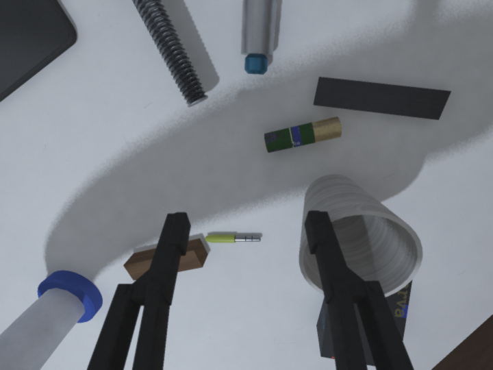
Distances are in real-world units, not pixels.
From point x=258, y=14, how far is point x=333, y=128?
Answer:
~4.0 inches
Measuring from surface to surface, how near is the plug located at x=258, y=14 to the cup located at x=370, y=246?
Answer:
~4.2 inches
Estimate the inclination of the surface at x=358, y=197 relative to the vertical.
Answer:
~7°
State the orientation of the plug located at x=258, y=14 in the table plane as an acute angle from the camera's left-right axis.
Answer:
~87°
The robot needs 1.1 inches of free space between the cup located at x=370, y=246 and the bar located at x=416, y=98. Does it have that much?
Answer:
yes
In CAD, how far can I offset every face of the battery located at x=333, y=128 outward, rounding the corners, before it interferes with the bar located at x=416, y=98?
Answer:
~0.3 inches
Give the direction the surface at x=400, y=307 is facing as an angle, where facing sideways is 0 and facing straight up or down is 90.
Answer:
~69°
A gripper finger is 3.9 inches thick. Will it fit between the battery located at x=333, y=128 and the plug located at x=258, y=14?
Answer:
no
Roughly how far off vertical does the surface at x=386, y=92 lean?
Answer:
~90°
